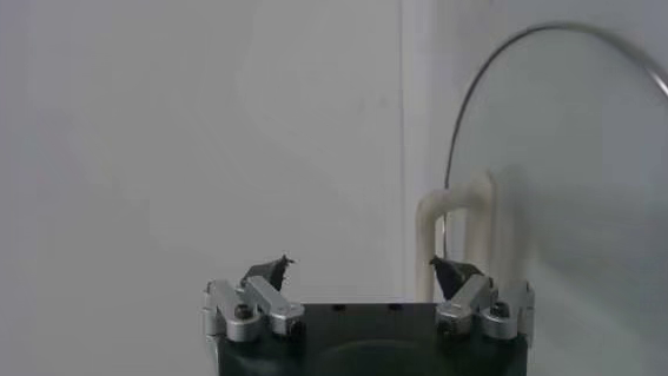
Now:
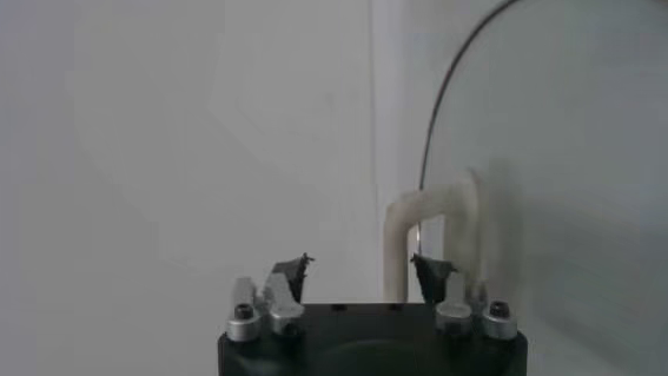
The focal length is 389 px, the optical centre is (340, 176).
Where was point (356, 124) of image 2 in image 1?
[385, 130]
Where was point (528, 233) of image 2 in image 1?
[533, 226]
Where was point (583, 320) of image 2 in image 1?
[573, 292]
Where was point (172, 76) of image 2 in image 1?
[222, 88]
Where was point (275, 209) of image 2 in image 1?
[311, 207]
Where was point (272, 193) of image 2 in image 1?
[309, 193]
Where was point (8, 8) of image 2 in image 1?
[86, 32]
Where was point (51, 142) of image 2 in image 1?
[118, 146]
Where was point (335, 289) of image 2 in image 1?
[365, 281]
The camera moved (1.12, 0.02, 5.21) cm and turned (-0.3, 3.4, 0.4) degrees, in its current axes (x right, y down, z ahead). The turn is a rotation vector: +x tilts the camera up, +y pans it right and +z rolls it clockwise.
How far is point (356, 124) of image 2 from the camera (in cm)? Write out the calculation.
Same point in image 1: (385, 130)
Lens distortion: small
With the camera's turn undone = (385, 130) rotated by (0.3, -3.4, -0.4) degrees = (361, 128)
Shift in x = 361 - 356 = 5 px, too small to triangulate
Depth by eye ≈ 54.4 cm
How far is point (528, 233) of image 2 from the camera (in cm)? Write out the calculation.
Same point in image 1: (533, 226)
Lens distortion: small
With the camera's turn undone = (533, 226) rotated by (0.3, -3.4, -0.4) degrees = (505, 221)
Shift in x = 505 - 528 = -23 px
Pixels from centre = 505 - 340 = 165 px
Depth = (focal length × move right - pixels from centre × move ahead) / shift = (389 × 1.12 - 165 × 5.21) / (-23) = (435.68 - 859.65) / (-23) = -423.97 / (-23) = 18.4 cm
